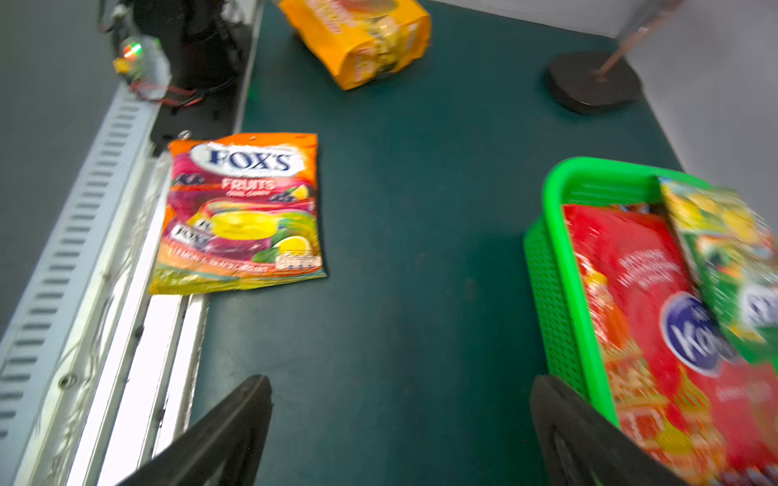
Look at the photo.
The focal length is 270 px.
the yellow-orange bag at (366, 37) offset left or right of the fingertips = 0.04 m to the left
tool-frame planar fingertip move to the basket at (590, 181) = 0.21 m to the right, then 0.01 m up
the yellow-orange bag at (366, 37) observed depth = 0.37 m
